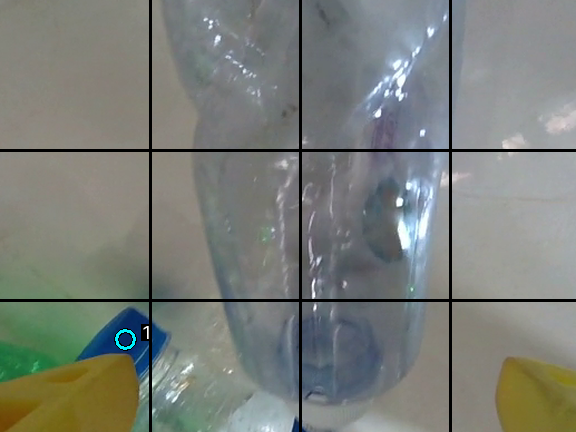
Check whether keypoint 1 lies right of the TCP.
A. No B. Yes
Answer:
A.
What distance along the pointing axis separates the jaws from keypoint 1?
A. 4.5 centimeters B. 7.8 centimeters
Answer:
A.
